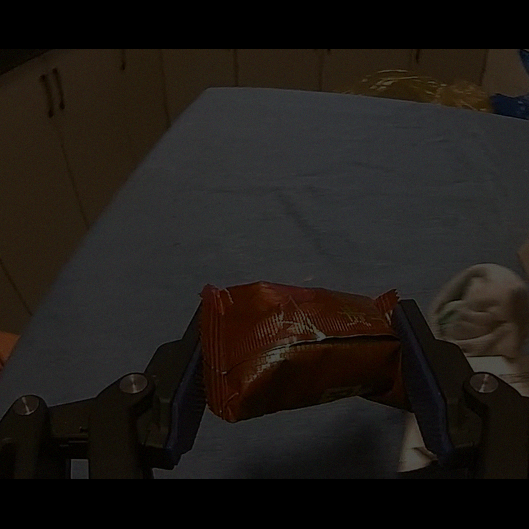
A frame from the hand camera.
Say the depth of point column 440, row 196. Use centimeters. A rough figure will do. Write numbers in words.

thirty-three centimetres

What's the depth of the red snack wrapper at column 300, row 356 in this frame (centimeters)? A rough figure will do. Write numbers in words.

nine centimetres

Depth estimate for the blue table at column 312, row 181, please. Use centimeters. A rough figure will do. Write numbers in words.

thirty-four centimetres

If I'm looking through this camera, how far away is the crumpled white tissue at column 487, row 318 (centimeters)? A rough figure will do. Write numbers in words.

seventeen centimetres

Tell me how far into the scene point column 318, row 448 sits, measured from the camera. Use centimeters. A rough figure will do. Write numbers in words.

seventeen centimetres

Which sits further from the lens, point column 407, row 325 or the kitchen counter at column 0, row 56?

the kitchen counter at column 0, row 56

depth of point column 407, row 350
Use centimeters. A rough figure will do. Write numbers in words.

ten centimetres

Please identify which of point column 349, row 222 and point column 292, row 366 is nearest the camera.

point column 292, row 366

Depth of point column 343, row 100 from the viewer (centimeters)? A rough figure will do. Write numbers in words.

fifty centimetres

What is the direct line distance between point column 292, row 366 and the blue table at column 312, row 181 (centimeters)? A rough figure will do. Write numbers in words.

twenty-seven centimetres

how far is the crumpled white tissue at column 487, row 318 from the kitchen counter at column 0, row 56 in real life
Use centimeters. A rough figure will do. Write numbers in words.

one hundred five centimetres

